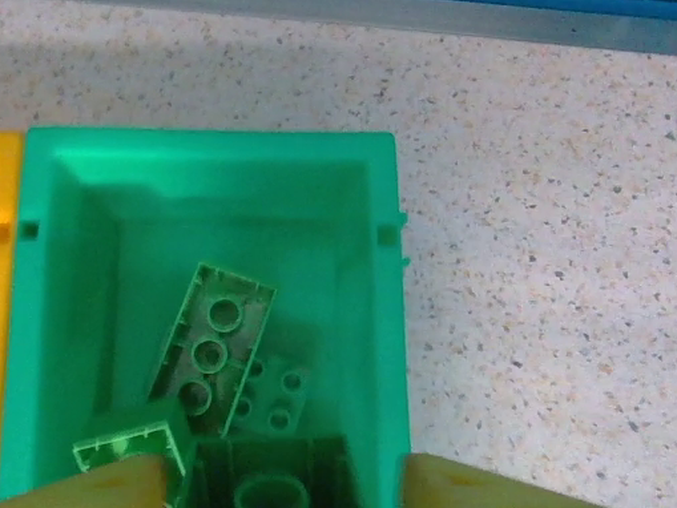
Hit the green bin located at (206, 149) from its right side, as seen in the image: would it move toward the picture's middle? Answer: No
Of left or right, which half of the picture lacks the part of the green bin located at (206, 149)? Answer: Right
